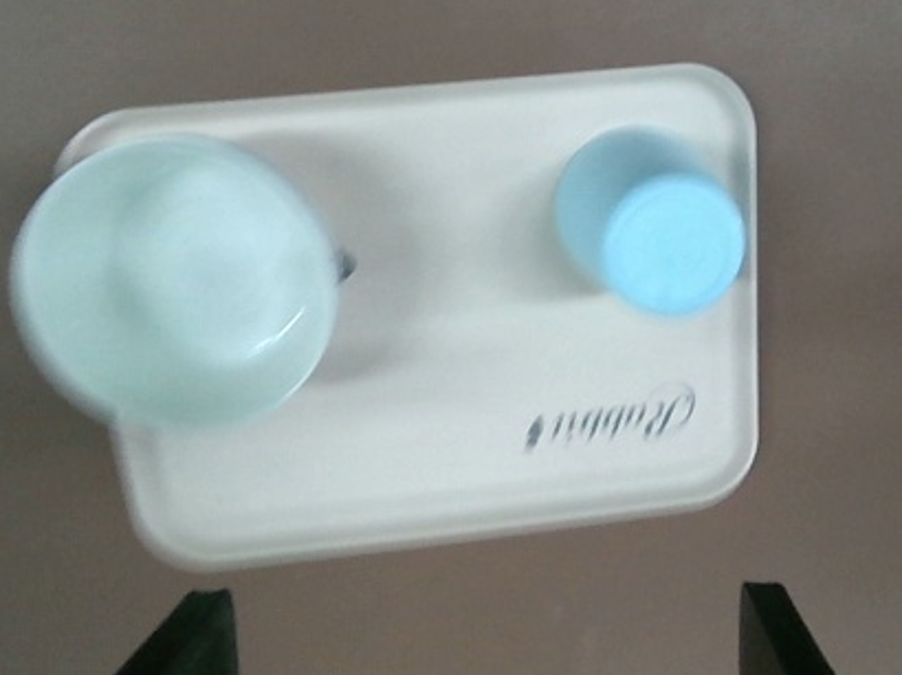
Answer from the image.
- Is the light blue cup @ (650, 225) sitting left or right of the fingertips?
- Right.
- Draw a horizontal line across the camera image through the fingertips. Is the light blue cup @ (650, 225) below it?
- No.
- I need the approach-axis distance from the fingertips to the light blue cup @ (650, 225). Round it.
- 16 cm.
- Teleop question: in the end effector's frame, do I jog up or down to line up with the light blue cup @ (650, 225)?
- Up.
